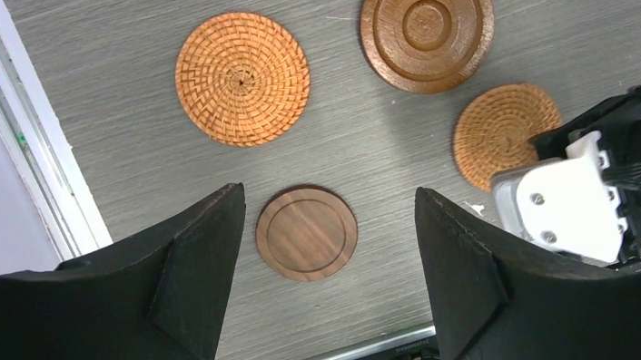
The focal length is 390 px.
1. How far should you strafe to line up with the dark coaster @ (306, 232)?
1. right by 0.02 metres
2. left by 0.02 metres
2. left by 0.02 metres
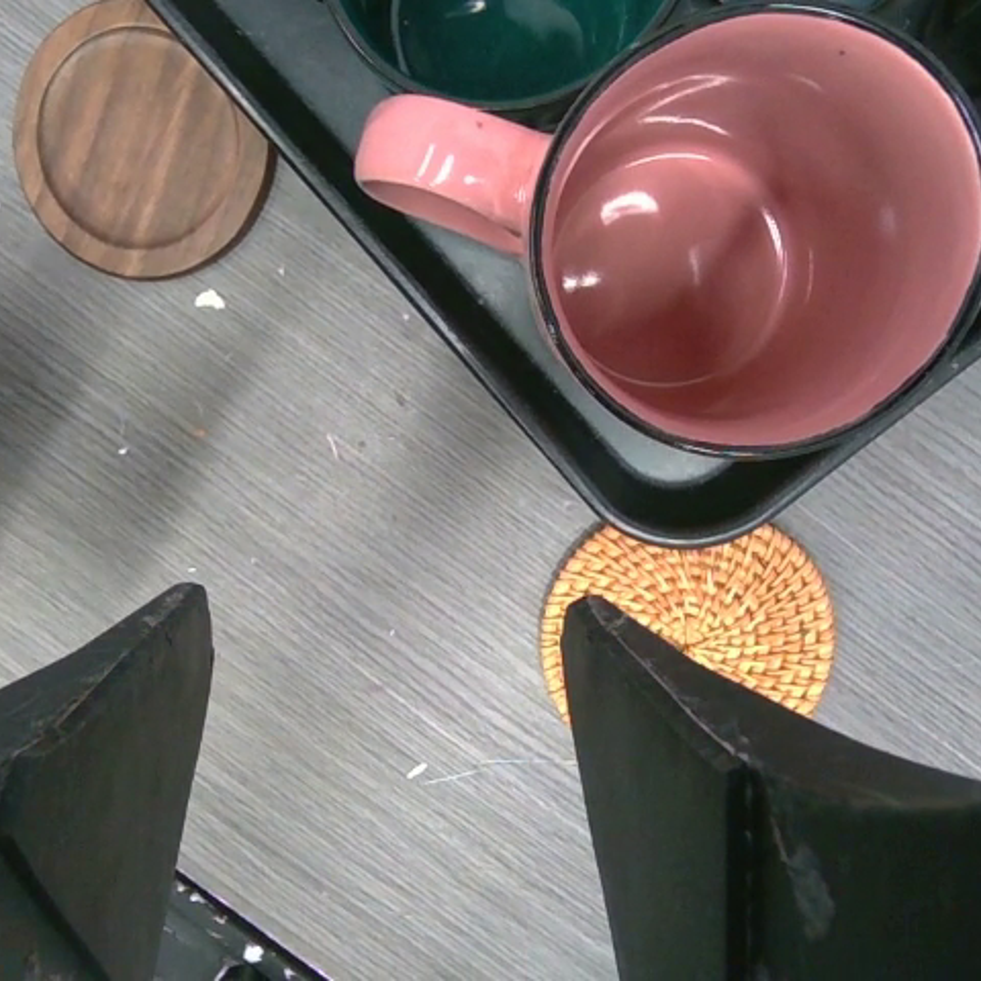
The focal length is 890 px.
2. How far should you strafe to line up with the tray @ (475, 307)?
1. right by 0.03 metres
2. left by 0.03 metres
1. right by 0.03 metres
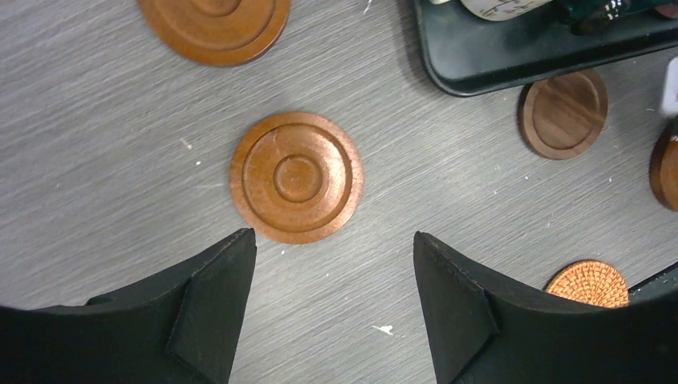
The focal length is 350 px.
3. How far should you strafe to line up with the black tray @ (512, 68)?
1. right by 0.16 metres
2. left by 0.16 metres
1. right by 0.16 metres
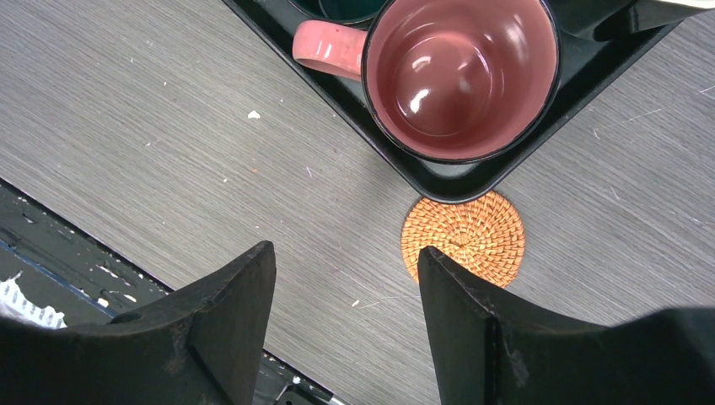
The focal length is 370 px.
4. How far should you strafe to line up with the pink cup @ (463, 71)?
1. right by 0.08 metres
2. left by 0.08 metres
1. right by 0.08 metres
